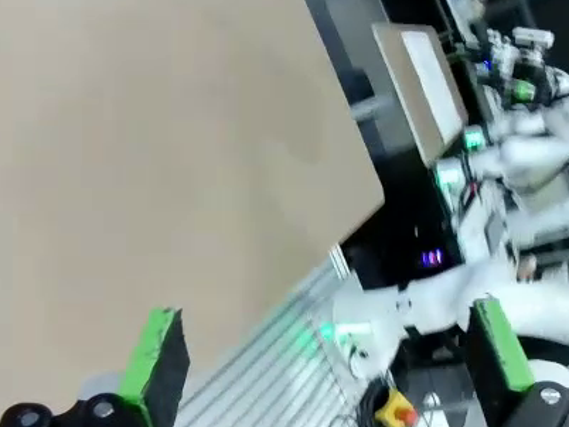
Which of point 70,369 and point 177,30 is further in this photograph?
point 177,30

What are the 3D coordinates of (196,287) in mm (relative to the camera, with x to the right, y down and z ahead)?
(-113, 95, 643)

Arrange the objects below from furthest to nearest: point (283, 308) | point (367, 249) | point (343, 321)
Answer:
point (367, 249)
point (343, 321)
point (283, 308)

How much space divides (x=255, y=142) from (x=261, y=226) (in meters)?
0.146

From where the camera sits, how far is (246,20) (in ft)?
2.988

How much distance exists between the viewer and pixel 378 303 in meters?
1.079

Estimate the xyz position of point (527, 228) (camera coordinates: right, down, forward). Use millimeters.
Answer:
(1567, 116, 3075)

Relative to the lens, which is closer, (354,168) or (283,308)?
(283,308)

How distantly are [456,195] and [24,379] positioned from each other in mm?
1934

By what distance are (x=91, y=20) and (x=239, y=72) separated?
0.307 metres

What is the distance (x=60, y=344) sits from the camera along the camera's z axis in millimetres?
464

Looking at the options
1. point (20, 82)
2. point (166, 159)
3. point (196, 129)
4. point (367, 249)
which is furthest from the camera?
point (367, 249)

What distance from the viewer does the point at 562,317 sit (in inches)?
32.80

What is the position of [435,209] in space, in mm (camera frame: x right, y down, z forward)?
(632, -10, 2096)

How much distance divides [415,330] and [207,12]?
75.0 centimetres

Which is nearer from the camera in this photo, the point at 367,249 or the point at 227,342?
the point at 227,342

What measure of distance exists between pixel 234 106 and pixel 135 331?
16.13 inches

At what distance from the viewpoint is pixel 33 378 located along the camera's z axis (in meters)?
0.429

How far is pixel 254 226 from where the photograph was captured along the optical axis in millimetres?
773

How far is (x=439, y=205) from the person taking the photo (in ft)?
6.803

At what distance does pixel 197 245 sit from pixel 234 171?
15.1 centimetres

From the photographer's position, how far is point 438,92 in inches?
94.57

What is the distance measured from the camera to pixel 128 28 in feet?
2.119
